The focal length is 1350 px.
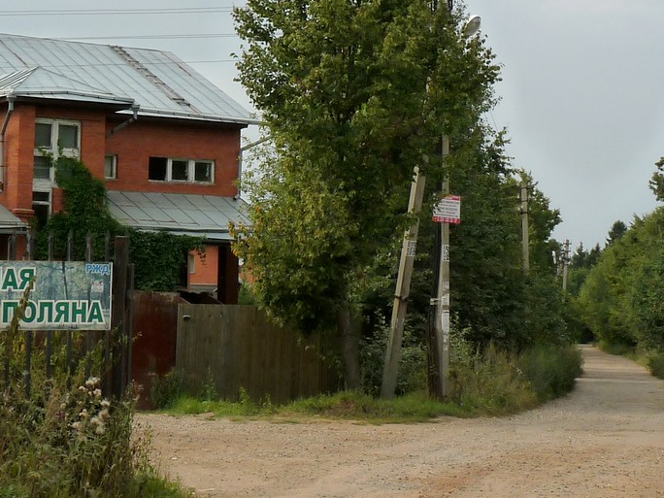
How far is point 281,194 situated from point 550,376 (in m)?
10.3

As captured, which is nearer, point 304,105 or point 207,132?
point 304,105

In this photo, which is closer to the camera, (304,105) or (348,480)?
(348,480)

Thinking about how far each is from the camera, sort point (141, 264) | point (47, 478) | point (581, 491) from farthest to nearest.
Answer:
point (141, 264) > point (581, 491) > point (47, 478)

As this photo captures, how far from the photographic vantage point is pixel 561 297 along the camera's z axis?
146ft

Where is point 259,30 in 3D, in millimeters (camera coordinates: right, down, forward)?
(-1254, -3788, 23136)

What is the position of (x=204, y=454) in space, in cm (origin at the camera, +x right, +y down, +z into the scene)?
(-148, 236, 1577)

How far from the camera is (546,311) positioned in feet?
118

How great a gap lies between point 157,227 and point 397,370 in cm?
1636

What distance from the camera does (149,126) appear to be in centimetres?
4192

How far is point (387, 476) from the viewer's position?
550 inches

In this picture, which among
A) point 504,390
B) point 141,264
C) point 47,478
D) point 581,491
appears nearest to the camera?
point 47,478

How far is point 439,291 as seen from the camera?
78.0 ft

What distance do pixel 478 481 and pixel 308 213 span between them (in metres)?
9.20

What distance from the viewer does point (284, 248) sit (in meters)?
22.6

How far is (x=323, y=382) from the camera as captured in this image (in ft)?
84.2

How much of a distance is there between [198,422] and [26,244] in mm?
10261

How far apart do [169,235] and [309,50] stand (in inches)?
677

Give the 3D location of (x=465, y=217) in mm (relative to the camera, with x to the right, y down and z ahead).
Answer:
(2876, -686, 29295)

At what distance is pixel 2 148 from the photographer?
38186mm

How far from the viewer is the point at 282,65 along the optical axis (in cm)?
2270

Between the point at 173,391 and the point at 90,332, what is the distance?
1388cm

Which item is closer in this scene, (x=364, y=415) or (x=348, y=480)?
(x=348, y=480)
